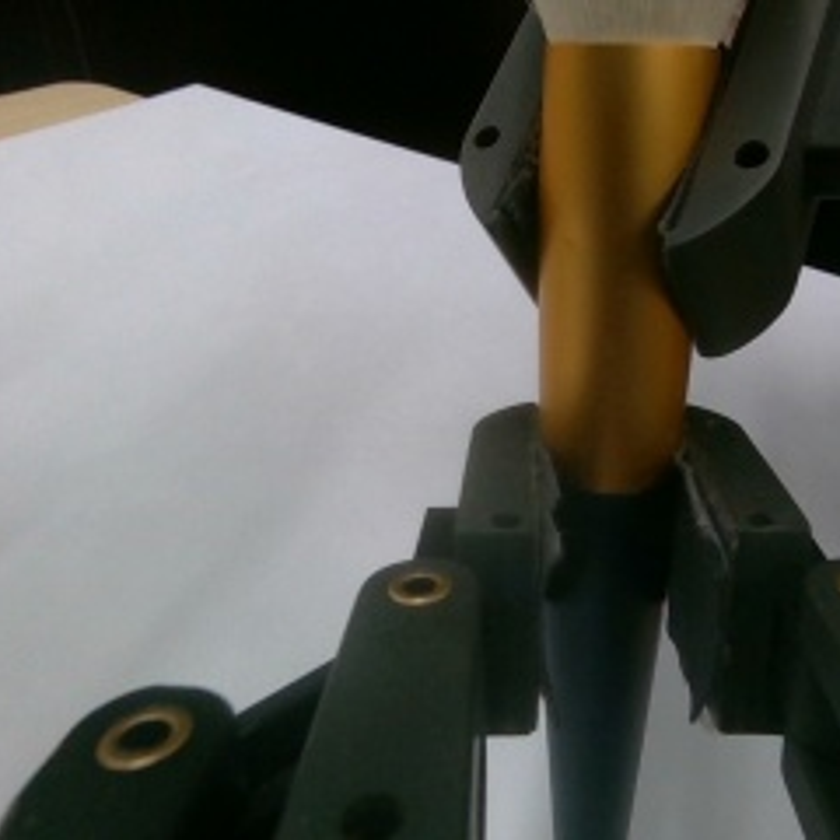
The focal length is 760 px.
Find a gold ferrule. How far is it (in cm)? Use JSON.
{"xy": [628, 92], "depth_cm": 6.7}
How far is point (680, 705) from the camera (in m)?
0.21
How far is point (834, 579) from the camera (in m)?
0.07
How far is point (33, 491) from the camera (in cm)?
22.5
